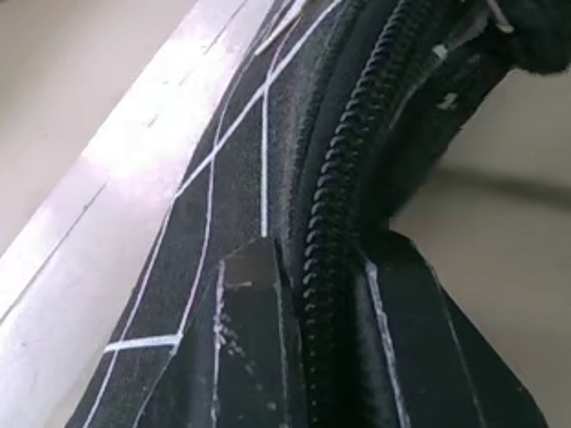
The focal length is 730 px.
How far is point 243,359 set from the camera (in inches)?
2.57

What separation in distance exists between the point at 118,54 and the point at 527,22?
19.2cm

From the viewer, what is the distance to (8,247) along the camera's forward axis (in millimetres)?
221

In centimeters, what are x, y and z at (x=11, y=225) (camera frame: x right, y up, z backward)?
(-8.7, -0.4, -22.6)

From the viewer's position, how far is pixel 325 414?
0.233ft

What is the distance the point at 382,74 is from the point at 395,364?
1.40 inches

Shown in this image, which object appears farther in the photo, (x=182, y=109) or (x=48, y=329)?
(x=182, y=109)

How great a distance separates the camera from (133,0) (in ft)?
0.907

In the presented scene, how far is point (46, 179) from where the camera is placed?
0.233 meters

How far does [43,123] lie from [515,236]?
0.171m

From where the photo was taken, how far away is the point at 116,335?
17.3 cm

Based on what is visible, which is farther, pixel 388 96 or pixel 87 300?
pixel 87 300

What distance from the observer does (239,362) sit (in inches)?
2.55

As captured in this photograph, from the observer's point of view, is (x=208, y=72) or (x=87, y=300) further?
(x=208, y=72)

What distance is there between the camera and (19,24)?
30.0 cm

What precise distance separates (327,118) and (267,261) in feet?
0.062

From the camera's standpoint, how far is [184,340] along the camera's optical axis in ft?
0.229

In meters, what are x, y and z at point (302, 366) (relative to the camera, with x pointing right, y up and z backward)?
(0.002, -0.015, -0.072)

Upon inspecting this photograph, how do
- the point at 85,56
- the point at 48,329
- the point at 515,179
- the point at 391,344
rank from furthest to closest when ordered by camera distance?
the point at 85,56 → the point at 48,329 → the point at 515,179 → the point at 391,344

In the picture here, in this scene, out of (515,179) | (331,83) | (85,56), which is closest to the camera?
(331,83)

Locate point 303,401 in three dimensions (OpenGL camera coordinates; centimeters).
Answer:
(0.2, -1.7, -6.4)

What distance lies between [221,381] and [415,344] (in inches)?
0.71
